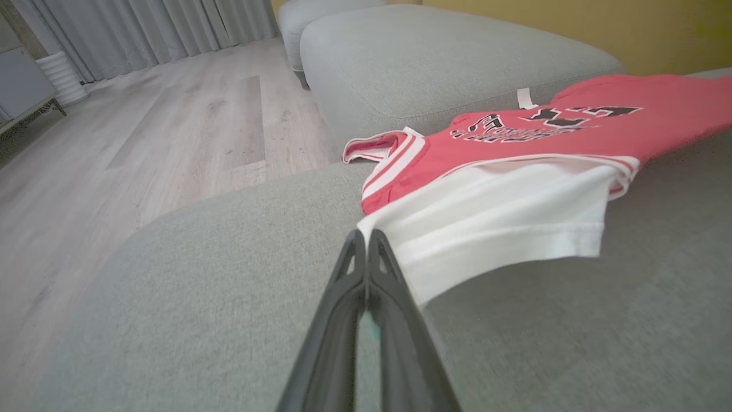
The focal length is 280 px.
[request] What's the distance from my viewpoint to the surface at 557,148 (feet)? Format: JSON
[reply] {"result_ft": 0.6}
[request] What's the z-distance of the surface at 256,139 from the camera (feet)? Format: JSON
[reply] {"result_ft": 4.0}
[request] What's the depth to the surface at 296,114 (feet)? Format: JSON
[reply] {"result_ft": 4.4}
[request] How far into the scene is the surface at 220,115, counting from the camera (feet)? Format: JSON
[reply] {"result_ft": 4.8}
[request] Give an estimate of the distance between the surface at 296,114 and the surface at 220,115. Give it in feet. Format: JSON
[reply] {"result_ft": 1.5}
